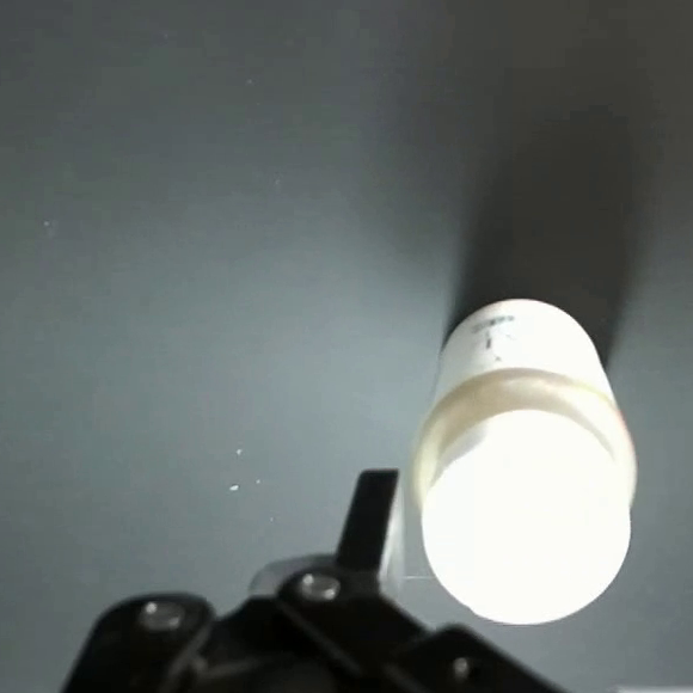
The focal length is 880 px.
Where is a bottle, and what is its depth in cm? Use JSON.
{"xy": [527, 516], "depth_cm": 17.0}
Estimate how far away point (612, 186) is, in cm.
25.6
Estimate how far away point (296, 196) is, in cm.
25.9
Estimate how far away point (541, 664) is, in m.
0.31
